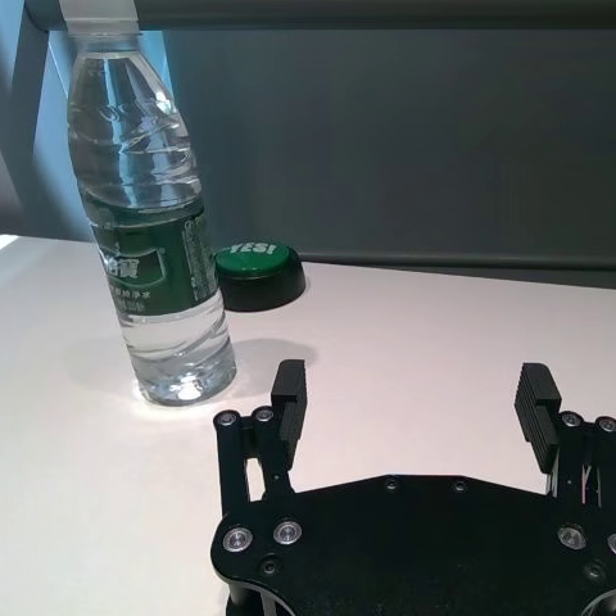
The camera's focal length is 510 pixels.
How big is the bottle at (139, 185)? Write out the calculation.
Real span: about 20.2 cm
Opposite edges: (99, 34), (197, 400)
Span in pixels = sqrt((197 - 99)^2 + (400 - 34)^2) = 379 px
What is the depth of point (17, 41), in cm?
59.2
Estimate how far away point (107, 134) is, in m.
0.237
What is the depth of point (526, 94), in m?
0.832
